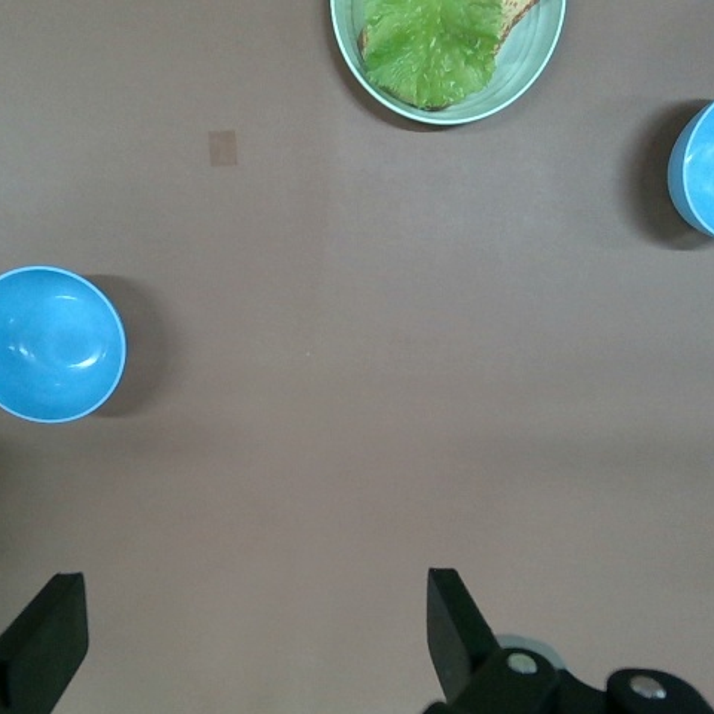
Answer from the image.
(1) how far ahead of the gripper tips is the blue bowl at x=45, y=341 along its axis
Solution: Still 37.0 cm.
(2) In the wrist view, how should the gripper be shifted to sit in line with the blue bowl at x=45, y=341?
Solution: Needs 22.1 cm left and 5.0 cm up to point at the blue bowl at x=45, y=341.
